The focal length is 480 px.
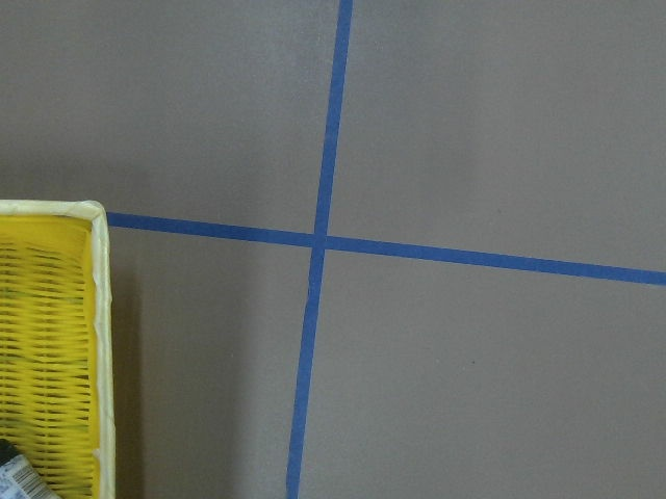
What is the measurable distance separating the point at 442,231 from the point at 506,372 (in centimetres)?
11.9

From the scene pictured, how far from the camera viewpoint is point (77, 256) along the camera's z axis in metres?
0.324

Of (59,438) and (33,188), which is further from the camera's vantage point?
(33,188)

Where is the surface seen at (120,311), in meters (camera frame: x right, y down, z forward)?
(-0.156, 0.047, 0.352)

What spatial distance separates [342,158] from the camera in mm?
362

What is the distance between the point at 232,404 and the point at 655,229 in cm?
35.1

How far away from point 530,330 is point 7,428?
379 mm

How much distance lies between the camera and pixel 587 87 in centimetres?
37.1

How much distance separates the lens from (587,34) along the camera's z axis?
1.218 ft

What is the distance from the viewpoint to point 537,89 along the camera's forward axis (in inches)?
14.54

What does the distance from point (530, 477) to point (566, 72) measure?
31.4cm

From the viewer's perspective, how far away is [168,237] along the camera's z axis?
1.165 feet

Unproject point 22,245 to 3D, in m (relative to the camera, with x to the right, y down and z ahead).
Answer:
(-0.210, -0.001, 0.324)

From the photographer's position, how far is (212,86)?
35.7 centimetres

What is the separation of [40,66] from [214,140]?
13.9 centimetres

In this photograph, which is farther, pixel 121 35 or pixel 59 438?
pixel 121 35

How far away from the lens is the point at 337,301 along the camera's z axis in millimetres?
361

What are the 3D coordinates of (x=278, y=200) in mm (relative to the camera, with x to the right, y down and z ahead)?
(-41, -36, 359)

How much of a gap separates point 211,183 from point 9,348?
0.178m

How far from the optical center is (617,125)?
0.372 metres

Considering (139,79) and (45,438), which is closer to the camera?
(45,438)
